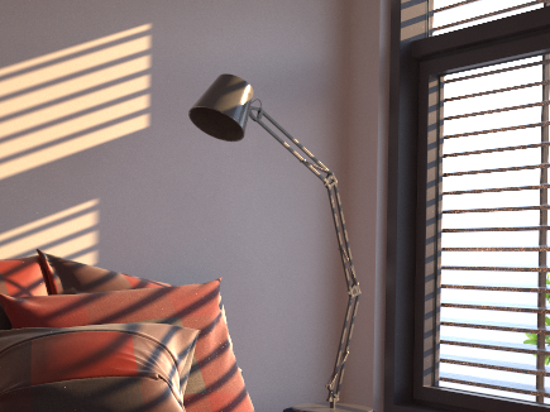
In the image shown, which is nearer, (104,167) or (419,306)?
(104,167)

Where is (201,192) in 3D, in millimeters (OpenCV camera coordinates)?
(-273, -49, 4167)

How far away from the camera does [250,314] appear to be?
426 cm

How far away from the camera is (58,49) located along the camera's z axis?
12.7 ft

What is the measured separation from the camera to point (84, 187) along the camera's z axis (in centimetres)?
392

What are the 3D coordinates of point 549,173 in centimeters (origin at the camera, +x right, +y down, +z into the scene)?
(91, -10, 385)

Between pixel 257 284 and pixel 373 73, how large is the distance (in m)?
0.93

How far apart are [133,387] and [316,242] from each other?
5.67 ft

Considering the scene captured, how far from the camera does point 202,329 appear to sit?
339cm

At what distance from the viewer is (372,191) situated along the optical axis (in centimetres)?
438

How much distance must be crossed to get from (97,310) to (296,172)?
1.30 m

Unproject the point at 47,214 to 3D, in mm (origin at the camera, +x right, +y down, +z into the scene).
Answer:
(-789, 27, 3840)

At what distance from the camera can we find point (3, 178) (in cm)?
376

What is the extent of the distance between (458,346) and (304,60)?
4.09 feet

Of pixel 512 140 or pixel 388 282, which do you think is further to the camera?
pixel 388 282

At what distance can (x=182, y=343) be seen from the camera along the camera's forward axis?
10.6 feet

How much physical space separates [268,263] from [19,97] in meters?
1.15

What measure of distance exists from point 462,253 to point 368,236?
38cm

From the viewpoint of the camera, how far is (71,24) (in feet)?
12.8

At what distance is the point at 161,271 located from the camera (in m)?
4.07

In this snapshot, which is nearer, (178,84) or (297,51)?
(178,84)
